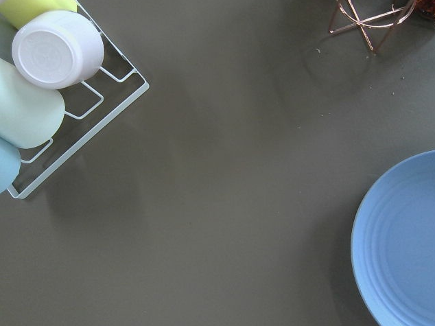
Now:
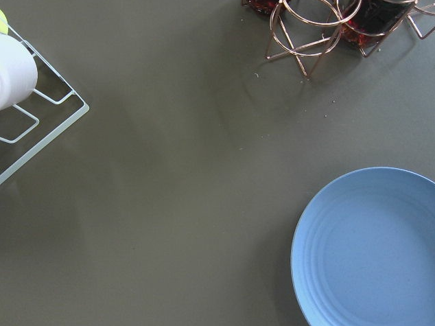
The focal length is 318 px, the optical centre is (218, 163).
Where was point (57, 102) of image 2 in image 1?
[120, 80]
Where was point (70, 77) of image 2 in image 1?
[131, 55]
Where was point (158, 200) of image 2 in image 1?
[214, 177]
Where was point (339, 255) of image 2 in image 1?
[404, 242]
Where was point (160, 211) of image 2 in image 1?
[216, 188]
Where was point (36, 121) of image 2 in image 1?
[100, 99]
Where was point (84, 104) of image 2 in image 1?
[145, 82]
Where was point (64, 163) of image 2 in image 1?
[125, 139]
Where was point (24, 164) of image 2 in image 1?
[90, 139]
